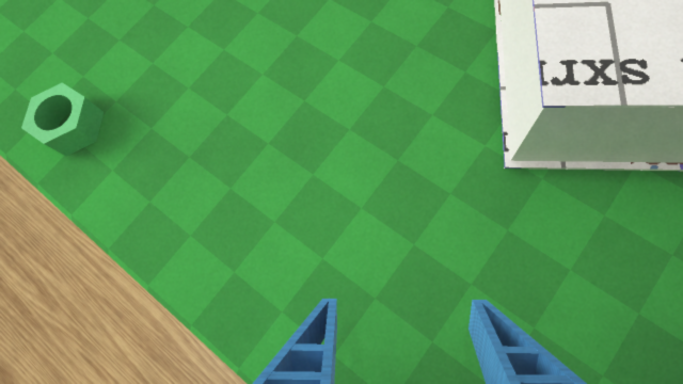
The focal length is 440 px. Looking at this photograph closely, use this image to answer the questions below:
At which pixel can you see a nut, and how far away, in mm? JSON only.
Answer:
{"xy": [54, 111], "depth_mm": 148}

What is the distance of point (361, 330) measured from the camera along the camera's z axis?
11.7 centimetres

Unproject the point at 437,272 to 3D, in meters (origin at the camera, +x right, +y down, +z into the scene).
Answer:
(0.026, 0.022, 0.120)

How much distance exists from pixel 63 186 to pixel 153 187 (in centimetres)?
3.1

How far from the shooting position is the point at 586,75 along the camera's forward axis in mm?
93

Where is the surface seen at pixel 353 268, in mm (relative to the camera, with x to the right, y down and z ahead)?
(3, 22, 123)

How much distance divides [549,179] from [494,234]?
0.02 metres

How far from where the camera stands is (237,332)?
0.396 ft

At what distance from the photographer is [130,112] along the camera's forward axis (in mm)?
149

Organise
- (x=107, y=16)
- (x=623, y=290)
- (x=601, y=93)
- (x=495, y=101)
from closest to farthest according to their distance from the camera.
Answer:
(x=601, y=93)
(x=623, y=290)
(x=495, y=101)
(x=107, y=16)

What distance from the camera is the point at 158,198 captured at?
0.450 feet

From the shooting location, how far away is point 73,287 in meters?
1.12

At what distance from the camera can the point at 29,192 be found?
123.3 centimetres

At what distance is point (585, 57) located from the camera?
0.10m

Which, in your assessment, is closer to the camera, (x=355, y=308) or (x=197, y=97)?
(x=355, y=308)

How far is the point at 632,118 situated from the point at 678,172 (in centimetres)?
3.7
